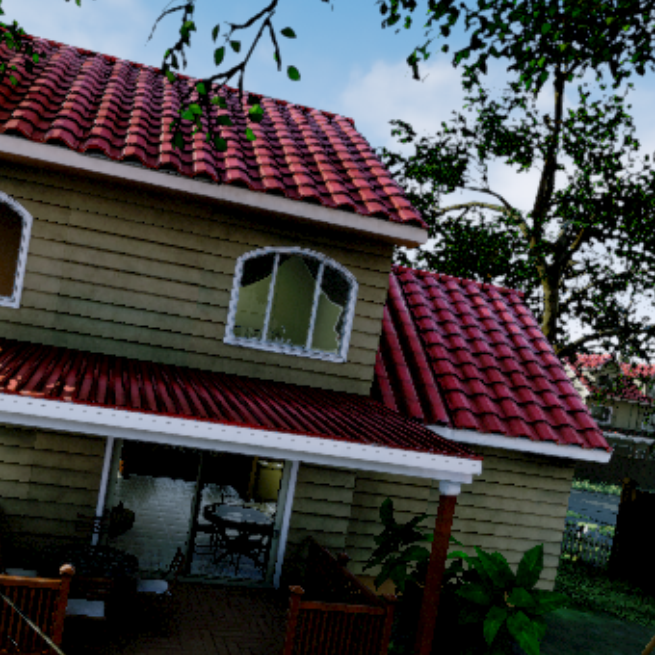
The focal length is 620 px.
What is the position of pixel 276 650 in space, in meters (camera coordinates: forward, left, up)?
(7.26, 0.64, -3.97)

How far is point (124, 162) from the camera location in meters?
8.40

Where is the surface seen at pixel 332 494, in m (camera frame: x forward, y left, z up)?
(9.83, -0.04, -2.69)

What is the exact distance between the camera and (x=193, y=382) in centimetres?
793

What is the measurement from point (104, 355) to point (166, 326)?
3.30 ft

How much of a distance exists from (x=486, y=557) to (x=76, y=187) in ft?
23.6

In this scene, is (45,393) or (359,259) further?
(359,259)

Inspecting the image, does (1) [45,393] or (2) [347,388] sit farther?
(2) [347,388]

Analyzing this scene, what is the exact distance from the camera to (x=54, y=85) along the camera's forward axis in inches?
389

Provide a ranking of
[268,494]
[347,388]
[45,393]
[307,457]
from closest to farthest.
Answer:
[45,393] < [307,457] < [347,388] < [268,494]

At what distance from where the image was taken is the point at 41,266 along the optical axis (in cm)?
838

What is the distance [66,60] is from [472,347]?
381 inches

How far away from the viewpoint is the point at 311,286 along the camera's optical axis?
42.7ft

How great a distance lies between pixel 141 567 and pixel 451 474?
520 cm

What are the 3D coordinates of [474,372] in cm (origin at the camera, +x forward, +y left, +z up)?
(1262, -278, -94)

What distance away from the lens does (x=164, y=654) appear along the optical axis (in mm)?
6516

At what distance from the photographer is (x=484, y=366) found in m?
13.0

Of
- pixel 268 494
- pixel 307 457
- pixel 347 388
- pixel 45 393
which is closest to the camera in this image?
pixel 45 393

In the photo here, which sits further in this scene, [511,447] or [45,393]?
[511,447]

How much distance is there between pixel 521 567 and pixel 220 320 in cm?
517

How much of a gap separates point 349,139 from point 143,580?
9235 millimetres

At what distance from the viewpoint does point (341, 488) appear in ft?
32.5

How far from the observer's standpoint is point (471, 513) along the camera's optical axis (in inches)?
471
